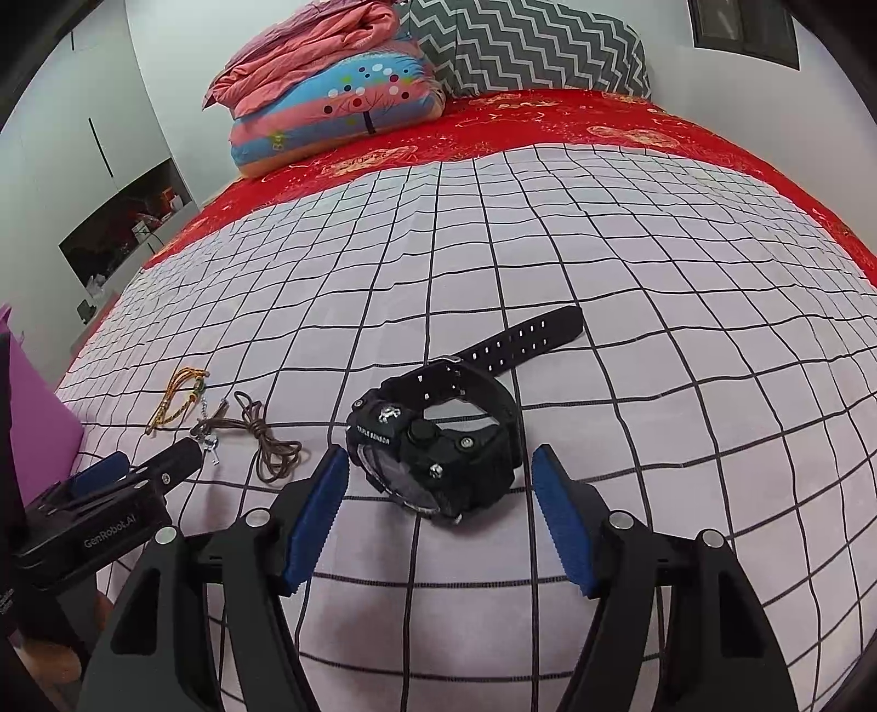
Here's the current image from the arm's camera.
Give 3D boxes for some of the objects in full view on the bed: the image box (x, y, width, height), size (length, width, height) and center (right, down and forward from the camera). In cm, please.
- black wristwatch: [346, 305, 237, 218], [12.8, 6.6, 4.7], [1.7, 0.4, 14.3] cm

